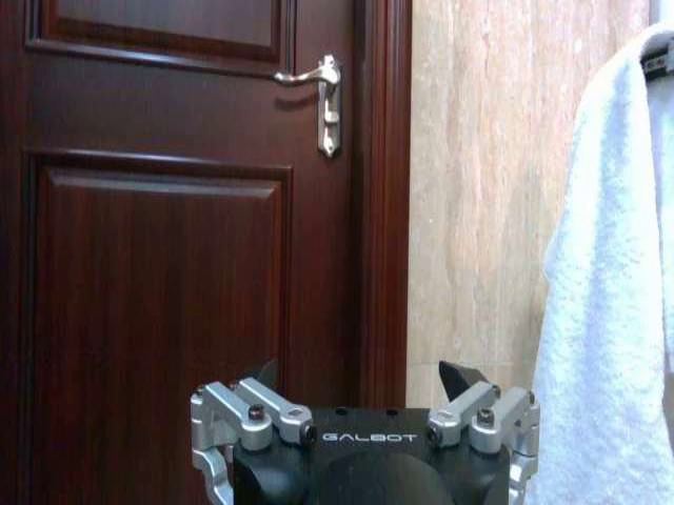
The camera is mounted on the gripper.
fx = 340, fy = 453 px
In the real scene, pixel (105,260) and pixel (340,79) are separated by 49cm, point to point.
From the look of it, pixel (167,62) is 61cm from the camera.
The distance of pixel (94,347) from pixel (546,186) is about 84cm.
The distance between the lens and pixel (546,186) is 63cm.
Going straight from pixel (167,62) to pixel (448,256) covers 56cm.
